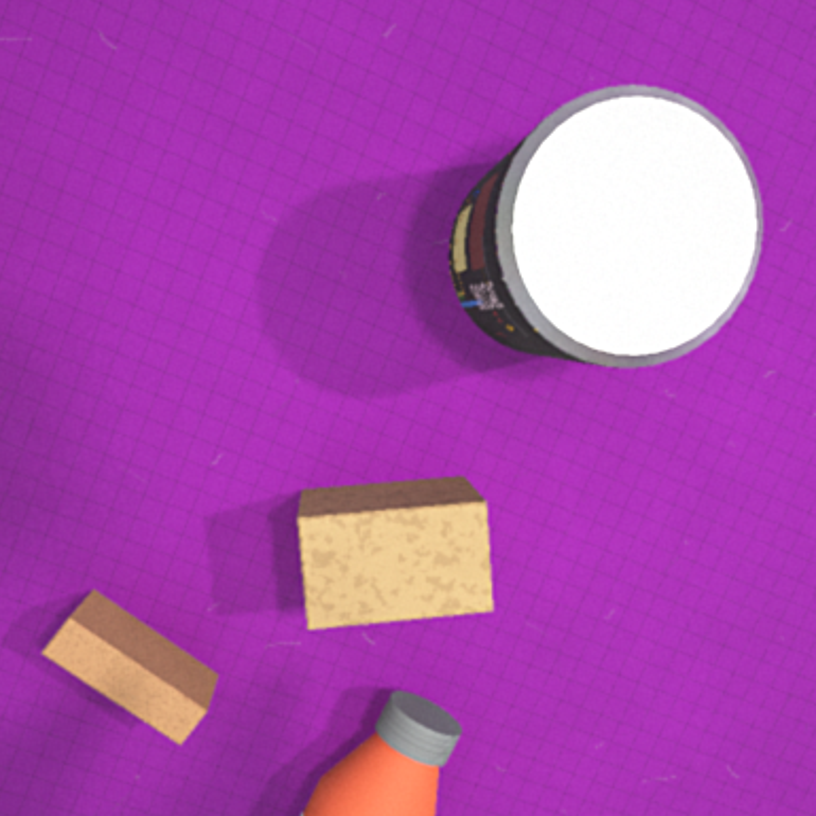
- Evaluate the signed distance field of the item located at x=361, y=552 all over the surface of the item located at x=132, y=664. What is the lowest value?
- 5 centimetres.
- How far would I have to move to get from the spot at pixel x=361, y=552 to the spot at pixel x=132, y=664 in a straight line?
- 9 centimetres.
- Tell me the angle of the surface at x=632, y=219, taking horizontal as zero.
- 0 deg.
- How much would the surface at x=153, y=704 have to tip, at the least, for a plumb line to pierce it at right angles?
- 0 deg.
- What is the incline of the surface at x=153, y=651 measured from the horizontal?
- 90 deg.
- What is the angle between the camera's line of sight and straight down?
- 7 deg.
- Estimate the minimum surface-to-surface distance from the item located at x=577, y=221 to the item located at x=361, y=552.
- 5 centimetres.
